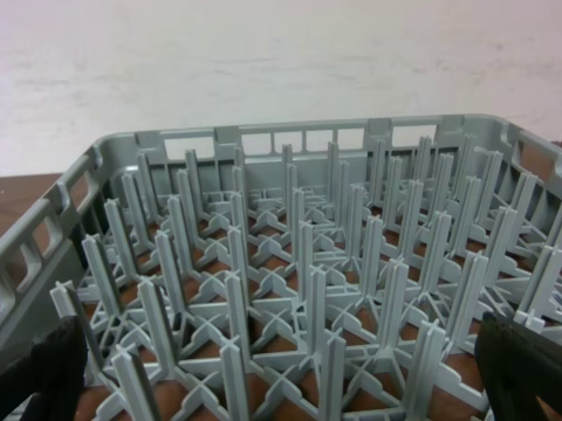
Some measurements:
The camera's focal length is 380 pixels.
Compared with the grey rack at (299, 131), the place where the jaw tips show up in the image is lower.
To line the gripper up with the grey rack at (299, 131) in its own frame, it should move 1.7 cm to the right and 3.6 cm down.
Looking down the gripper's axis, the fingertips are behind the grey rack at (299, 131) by 38.8 cm.
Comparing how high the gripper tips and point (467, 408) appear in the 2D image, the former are higher.
